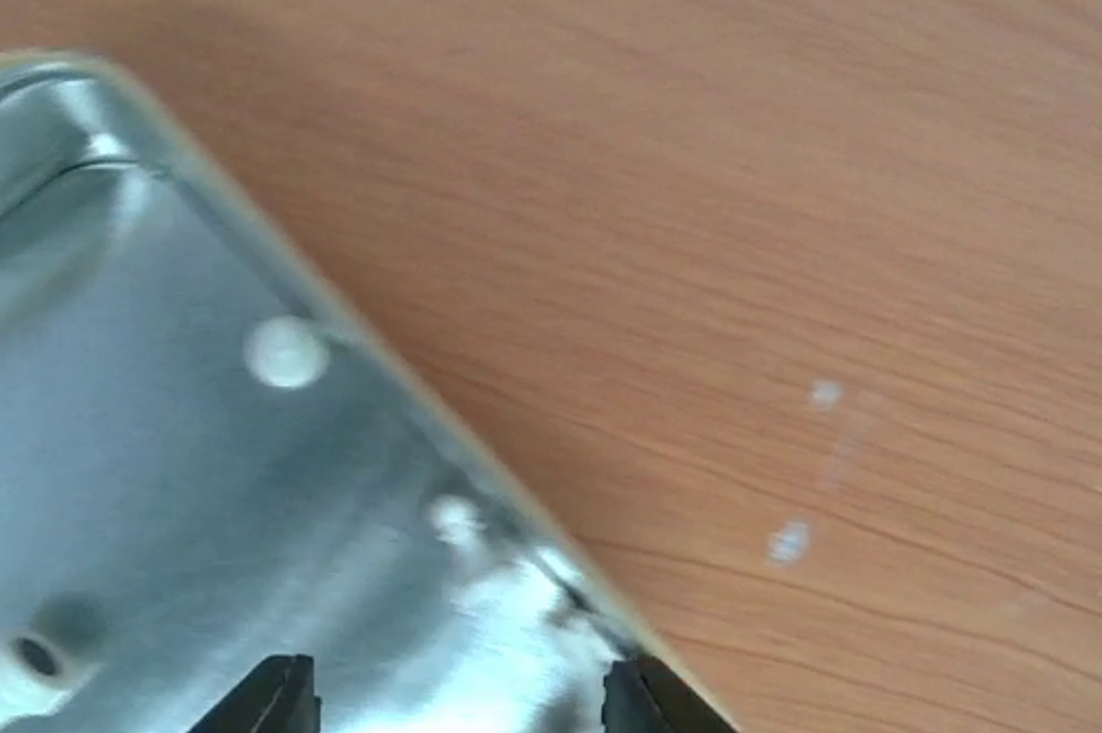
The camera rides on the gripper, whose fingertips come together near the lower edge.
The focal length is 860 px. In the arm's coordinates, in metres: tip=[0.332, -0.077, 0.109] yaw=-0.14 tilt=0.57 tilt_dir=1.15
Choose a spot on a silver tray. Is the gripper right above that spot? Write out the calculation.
Silver tray: pixel (16, 424)
Spot straight below the gripper: (385, 607)
Offset right in the image ≈ -0.079 m
Offset up in the image ≈ 0.039 m
Image right, in the arm's axes = (cos(yaw), sin(yaw)) = (cos(-0.14), sin(-0.14)) = (0.990, -0.140)
Image up, in the arm's axes = (-sin(yaw), cos(yaw)) = (0.140, 0.990)
Move = offset right × image right + offset up × image up = -0.079 × (0.990, -0.140) + 0.039 × (0.140, 0.990) = (-0.073, 0.050) m
Target = tip + move = (0.332, -0.077) + (-0.073, 0.050) = (0.259, -0.027) m
Length of the move = √((-0.073)² + 0.050²) = 0.088 m
Lined up (within 0.02 m)? 0.088 ≥ 0.02, so no
